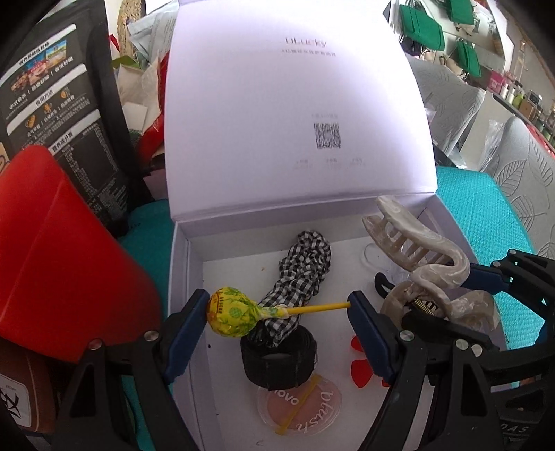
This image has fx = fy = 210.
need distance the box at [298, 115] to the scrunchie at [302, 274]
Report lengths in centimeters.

11.0 centimeters.

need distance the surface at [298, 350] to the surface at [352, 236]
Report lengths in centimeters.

11.5 centimeters.

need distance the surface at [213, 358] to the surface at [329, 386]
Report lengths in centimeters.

8.2 centimeters.

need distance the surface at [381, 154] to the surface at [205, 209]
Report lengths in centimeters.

13.4 centimeters.

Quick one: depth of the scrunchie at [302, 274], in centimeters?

14.5 centimeters.

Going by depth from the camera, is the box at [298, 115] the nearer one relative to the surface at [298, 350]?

No.

